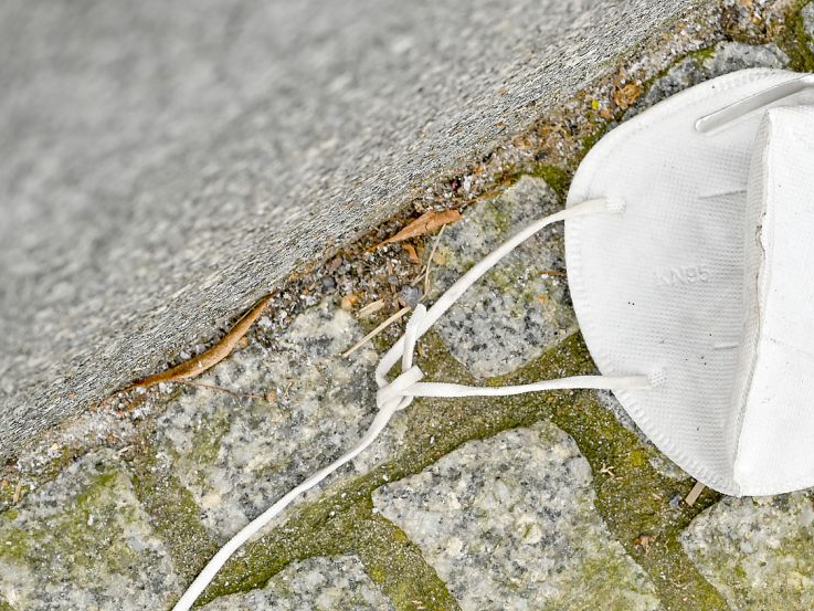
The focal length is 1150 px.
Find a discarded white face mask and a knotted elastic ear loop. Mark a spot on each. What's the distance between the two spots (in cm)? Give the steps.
Discarded white face mask: pixel (753, 288), depth ≈ 37.0 cm
Knotted elastic ear loop: pixel (418, 388), depth ≈ 40.3 cm
Offset in the image plane ≈ 11.6 cm
Depth offset = 40.3 - 37.0 = 3.3 cm
Total distance = √(offset in the image plane² + depth offset²) = √(11.6² + 3.3²) = 12.1 cm
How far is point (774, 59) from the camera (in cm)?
43.2
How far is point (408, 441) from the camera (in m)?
0.419
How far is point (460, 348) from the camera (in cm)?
41.9
